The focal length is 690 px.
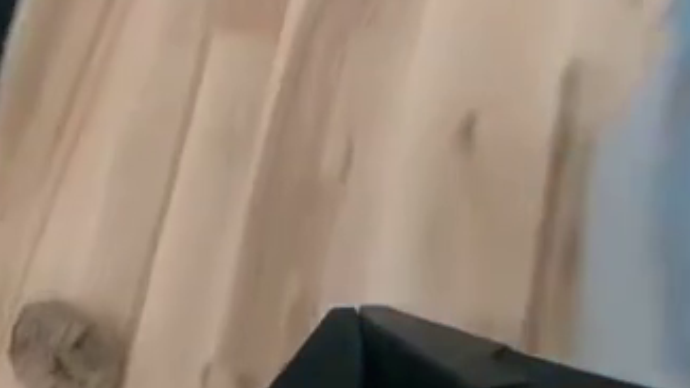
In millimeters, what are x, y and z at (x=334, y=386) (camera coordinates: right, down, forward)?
(-1, 22, 77)

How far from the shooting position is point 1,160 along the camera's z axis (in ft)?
1.42

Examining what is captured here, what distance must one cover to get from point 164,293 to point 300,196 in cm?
10.3

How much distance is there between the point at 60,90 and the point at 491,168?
0.28m

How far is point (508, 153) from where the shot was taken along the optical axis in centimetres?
43.0

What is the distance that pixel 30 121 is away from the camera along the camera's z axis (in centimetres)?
44.0

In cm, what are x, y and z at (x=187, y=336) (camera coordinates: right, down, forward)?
(-9.5, 8.6, 40.6)

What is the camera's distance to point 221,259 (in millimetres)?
417

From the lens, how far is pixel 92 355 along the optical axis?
39.2cm

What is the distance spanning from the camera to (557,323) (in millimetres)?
406

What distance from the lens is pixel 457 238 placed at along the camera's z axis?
16.46 inches

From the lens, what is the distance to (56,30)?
45.6 cm

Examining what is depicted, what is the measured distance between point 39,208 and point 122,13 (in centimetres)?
14.3

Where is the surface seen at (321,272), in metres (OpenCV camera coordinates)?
(-0.015, 0.048, 0.415)

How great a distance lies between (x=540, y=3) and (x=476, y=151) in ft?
0.35

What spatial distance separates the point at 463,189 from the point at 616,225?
91 mm

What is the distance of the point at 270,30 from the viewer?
45.2 cm

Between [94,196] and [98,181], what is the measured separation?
1.0cm
